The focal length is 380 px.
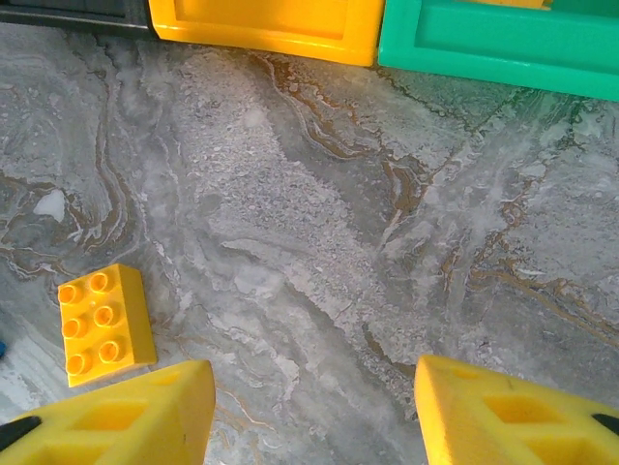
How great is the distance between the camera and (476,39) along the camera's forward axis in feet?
0.53

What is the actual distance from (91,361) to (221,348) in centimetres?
5.6

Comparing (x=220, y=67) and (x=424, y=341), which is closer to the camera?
(x=424, y=341)

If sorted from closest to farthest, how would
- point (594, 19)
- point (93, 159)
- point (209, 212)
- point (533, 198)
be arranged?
point (594, 19), point (533, 198), point (209, 212), point (93, 159)

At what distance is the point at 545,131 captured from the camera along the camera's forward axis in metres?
0.18

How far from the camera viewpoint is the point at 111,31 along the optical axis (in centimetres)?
21.5

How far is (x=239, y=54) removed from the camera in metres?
0.23

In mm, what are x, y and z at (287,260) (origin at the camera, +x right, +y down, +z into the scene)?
(-11, 13, 185)

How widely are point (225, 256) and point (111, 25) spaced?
0.15 metres

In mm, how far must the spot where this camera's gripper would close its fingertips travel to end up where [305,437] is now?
85

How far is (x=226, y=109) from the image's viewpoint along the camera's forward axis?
218mm

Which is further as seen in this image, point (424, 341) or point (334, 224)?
point (334, 224)

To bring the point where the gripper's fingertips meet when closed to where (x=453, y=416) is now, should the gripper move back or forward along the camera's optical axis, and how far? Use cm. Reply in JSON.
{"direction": "back", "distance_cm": 2.3}

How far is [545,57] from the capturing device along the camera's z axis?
15.7 centimetres

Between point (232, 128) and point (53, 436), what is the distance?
0.18m

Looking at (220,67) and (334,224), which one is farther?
(220,67)

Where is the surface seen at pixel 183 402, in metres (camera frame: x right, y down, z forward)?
(-0.025, 0.033, 0.074)

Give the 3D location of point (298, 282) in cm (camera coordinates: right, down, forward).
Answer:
(-0.6, 2.4, 18.1)

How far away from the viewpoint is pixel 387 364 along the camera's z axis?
16.4 cm

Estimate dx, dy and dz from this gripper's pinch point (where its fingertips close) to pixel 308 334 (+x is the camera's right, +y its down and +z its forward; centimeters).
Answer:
(-0.2, 1.1, 8.0)

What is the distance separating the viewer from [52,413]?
66 millimetres

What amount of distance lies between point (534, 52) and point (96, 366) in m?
0.23

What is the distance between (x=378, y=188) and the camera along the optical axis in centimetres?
18.9

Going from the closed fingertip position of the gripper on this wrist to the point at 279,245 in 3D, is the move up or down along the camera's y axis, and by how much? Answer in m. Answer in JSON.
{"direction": "up", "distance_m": 0.029}

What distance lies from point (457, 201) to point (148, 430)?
16.1 centimetres

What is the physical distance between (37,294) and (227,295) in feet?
0.35

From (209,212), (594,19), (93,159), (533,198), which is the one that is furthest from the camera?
(93,159)
